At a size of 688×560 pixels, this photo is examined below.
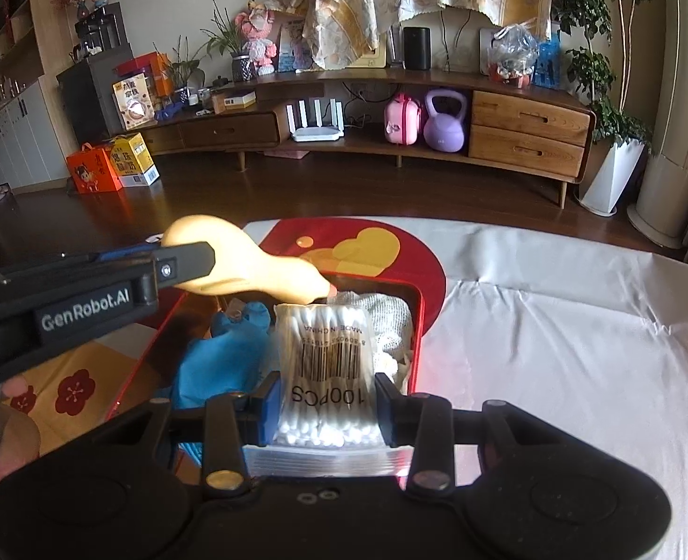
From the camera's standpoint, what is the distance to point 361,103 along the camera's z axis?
1.578 metres

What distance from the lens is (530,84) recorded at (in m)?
1.207

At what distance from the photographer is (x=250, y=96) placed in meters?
1.462

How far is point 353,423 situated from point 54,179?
3236 millimetres

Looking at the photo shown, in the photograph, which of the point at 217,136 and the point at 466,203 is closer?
the point at 466,203

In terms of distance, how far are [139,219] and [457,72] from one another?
163.8cm

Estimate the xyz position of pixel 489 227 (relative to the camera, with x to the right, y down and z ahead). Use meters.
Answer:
(0.174, -0.064, 0.393)

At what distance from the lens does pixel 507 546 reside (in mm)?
36

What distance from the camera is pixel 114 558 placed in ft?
0.095

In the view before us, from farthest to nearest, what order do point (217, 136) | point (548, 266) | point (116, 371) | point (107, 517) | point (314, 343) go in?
point (217, 136), point (548, 266), point (116, 371), point (314, 343), point (107, 517)

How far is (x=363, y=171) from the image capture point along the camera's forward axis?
5.160 feet

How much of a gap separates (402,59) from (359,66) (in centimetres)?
20.4

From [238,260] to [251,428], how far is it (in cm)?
9.5

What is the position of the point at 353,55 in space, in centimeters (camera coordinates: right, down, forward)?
(5.4, -101.0, 134.8)

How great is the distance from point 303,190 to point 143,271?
1448 mm

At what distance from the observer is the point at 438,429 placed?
7.6 cm

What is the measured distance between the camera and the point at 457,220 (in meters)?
1.257

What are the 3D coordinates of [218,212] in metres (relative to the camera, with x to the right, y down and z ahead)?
(-0.535, -0.294, 1.425)

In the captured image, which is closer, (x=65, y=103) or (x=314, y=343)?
(x=314, y=343)

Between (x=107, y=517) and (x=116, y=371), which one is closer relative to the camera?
(x=107, y=517)

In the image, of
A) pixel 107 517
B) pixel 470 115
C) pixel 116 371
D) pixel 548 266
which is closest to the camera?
pixel 107 517

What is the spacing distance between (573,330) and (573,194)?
4.759 ft

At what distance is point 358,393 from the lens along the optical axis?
129 millimetres
